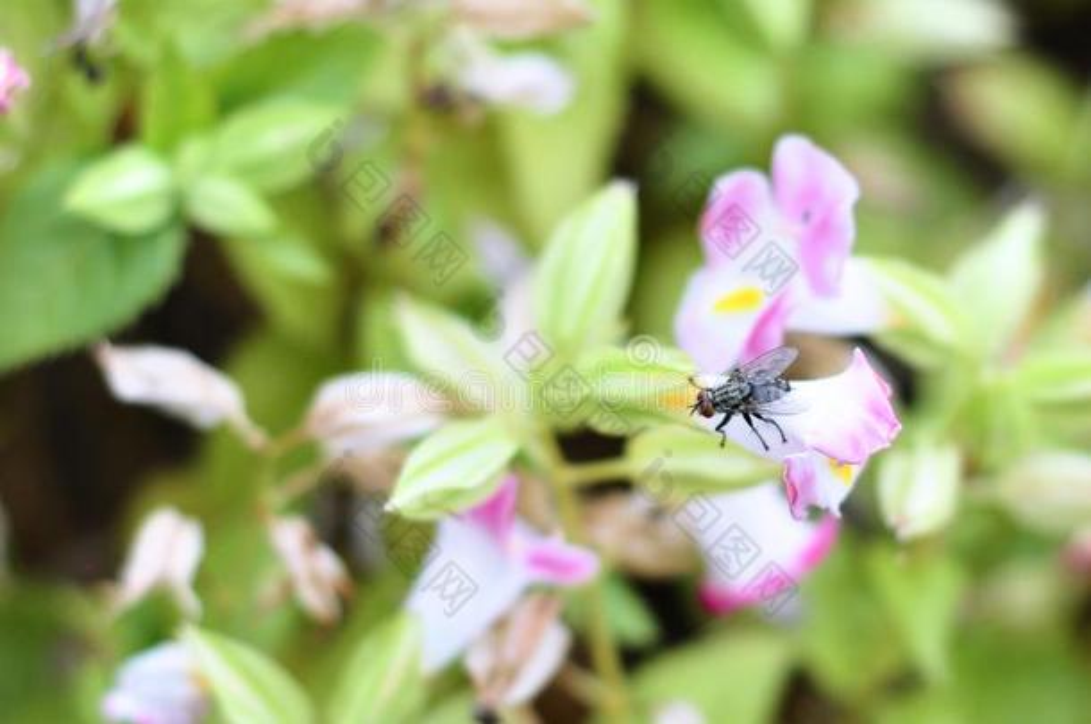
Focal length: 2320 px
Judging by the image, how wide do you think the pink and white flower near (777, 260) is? 1.9cm
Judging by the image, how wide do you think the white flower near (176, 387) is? 0.6cm
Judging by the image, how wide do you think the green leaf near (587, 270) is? 0.8cm
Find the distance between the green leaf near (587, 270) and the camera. 21.6cm
